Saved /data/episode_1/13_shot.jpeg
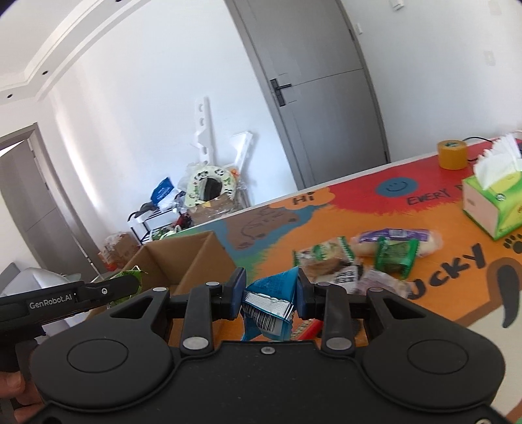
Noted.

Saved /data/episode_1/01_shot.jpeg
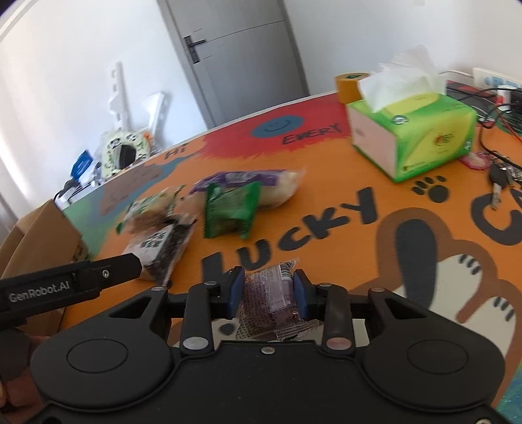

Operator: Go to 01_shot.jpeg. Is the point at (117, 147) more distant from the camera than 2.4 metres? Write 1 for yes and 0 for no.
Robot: 0
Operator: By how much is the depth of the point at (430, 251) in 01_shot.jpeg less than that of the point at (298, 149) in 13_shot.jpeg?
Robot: 1.781 metres
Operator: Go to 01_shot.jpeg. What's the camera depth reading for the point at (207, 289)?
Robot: 0.094 metres
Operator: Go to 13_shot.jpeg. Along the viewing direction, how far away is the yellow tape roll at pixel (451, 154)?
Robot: 0.417 metres
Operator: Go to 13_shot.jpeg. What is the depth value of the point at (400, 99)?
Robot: 1.286 metres
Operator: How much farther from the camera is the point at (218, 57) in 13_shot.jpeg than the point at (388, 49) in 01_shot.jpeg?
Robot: 0.930 metres
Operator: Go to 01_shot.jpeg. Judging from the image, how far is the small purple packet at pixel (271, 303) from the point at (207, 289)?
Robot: 0.039 metres
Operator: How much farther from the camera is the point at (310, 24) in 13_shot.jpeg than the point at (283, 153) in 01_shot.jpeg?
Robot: 1.126 metres
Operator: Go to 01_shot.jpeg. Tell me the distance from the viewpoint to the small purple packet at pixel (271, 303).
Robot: 0.119 metres
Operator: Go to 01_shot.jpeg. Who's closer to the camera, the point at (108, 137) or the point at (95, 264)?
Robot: The point at (95, 264)
